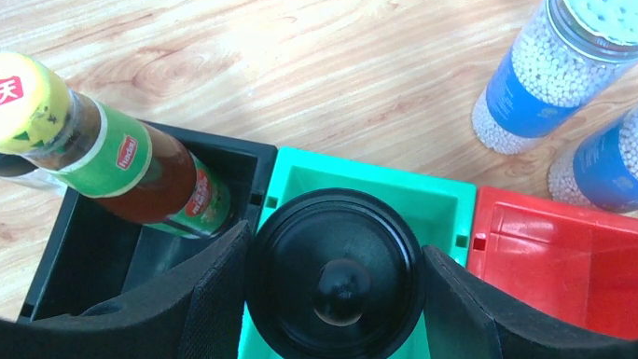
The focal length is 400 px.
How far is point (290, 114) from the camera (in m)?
0.334
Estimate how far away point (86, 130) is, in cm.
15.2
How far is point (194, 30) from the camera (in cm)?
35.2
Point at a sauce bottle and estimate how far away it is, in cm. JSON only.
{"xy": [19, 113], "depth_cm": 12.8}
